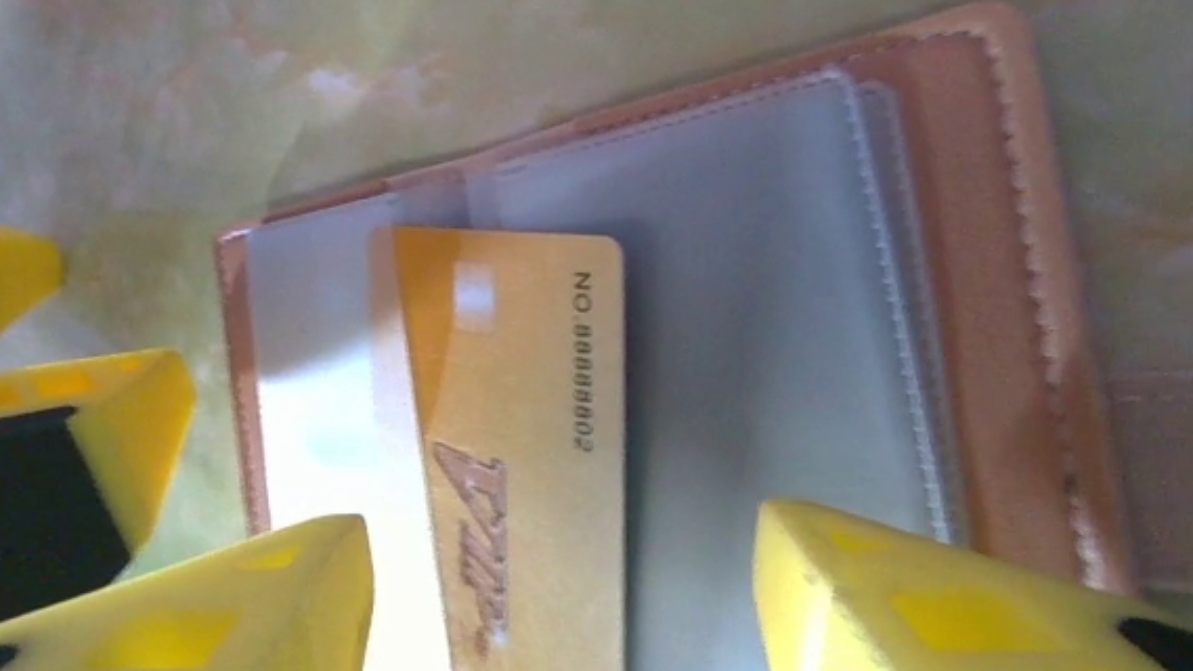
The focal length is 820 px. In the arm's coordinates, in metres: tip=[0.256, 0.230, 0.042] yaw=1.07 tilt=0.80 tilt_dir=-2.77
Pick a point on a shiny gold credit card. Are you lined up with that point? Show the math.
Shiny gold credit card: pixel (510, 319)
Going straight down, the gripper lands at: (690, 487)
Offset right in the image ≈ -0.029 m
Offset up in the image ≈ 0.023 m
Image right, in the arm's axes = (cos(yaw), sin(yaw)) = (cos(1.07), sin(1.07)) = (0.480, 0.877)
Image up, in the arm's axes = (-sin(yaw), cos(yaw)) = (-0.877, 0.480)
Move = offset right × image right + offset up × image up = -0.029 × (0.480, 0.877) + 0.023 × (-0.877, 0.480) = (-0.034, -0.014) m
Goal = tip + move = (0.256, 0.230) + (-0.034, -0.014) = (0.222, 0.216) m
Distance to move = √((-0.034)² + (-0.014)²) = 0.037 m
Lined up (within 0.02 m)? 0.037 ≥ 0.02, so no
